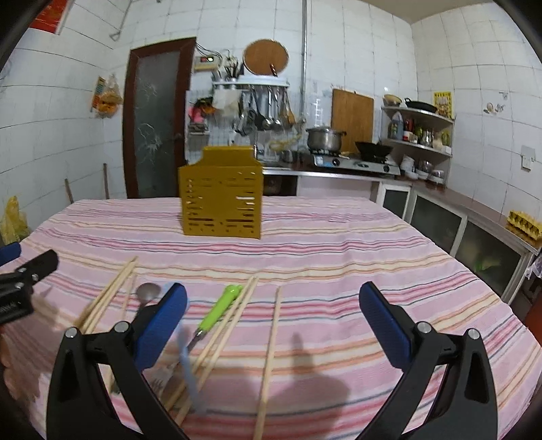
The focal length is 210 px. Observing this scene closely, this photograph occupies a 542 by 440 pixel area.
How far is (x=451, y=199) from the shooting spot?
96.5 cm

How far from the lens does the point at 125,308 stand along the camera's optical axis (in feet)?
0.622

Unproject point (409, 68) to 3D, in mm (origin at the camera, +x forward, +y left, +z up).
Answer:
(1416, -1487, 1675)

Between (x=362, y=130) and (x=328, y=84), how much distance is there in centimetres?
52.0

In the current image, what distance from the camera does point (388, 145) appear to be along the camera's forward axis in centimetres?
170.2

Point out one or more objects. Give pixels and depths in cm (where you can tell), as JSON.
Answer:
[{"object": "cabinet", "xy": [474, 237]}, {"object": "table", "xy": [339, 237], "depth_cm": 38.8}, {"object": "green-handled utensil", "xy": [220, 310], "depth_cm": 20.5}, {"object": "fork", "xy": [162, 379], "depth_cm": 12.1}, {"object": "stove", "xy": [356, 164], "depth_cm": 126.2}, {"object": "pale blue-handled utensil", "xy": [189, 369], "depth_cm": 13.8}]

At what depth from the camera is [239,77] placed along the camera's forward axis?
1.331 meters

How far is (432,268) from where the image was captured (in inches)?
10.78

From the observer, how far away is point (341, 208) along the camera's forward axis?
53.9cm

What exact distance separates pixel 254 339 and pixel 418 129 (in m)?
2.145

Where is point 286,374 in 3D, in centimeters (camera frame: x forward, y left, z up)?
(14.4, -1.2, -13.1)

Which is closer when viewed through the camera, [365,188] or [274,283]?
[274,283]

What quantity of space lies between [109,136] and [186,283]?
1968 mm

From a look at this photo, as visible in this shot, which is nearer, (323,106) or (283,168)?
(283,168)

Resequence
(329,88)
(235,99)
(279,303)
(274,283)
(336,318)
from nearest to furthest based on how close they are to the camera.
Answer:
(336,318) → (279,303) → (274,283) → (235,99) → (329,88)

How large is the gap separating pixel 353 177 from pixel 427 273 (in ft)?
3.423

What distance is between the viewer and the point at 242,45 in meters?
1.240

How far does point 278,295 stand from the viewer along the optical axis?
0.241 m
